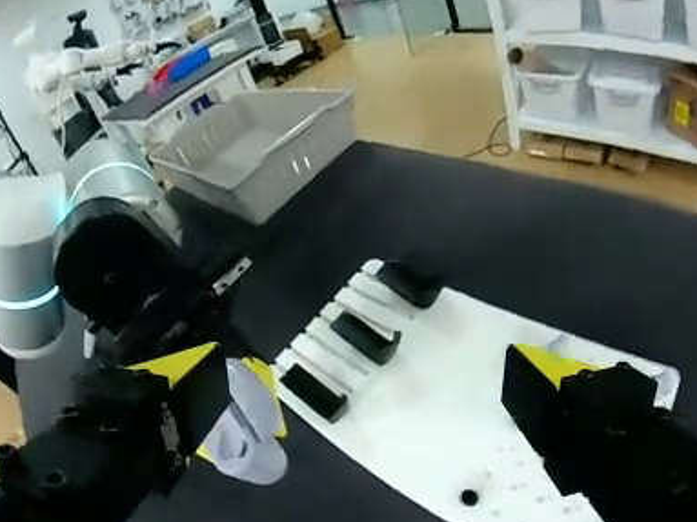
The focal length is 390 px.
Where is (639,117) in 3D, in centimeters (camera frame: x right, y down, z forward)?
(112.7, -52.7, 110.0)

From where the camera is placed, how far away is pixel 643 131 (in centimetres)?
113.4

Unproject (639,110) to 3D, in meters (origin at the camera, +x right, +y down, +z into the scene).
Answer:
(1.112, -0.548, 1.077)

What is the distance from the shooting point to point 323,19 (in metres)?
3.927

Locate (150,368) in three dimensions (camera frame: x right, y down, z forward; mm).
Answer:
(-50, 28, 85)

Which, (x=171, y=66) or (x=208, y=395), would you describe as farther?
(x=171, y=66)

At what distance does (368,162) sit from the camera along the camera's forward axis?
51.9 cm

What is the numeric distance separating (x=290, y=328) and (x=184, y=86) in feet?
5.376

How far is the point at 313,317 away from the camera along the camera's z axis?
1.186 ft

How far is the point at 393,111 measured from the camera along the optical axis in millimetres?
2328

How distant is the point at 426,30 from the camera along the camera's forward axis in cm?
331.8

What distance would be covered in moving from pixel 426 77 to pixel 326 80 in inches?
40.73

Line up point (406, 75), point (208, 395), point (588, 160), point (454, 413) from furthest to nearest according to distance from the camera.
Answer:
point (406, 75), point (588, 160), point (454, 413), point (208, 395)

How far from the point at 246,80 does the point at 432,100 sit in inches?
46.39

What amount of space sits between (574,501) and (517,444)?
0.058 meters

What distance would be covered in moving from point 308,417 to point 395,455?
76 millimetres

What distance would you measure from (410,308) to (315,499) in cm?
17.4

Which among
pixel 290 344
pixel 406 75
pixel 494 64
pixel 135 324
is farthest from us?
pixel 406 75

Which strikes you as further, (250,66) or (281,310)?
(250,66)

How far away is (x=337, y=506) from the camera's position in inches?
9.04

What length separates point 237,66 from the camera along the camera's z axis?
1.668 meters

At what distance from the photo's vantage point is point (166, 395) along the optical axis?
0.076 meters

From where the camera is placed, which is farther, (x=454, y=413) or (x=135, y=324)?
(x=454, y=413)
